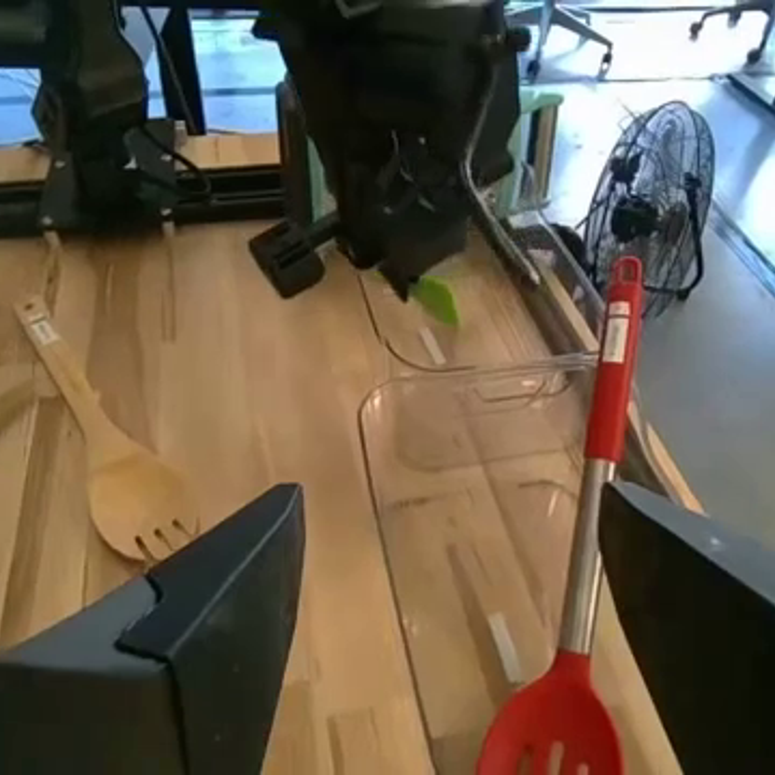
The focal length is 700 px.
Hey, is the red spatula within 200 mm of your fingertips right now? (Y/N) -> N
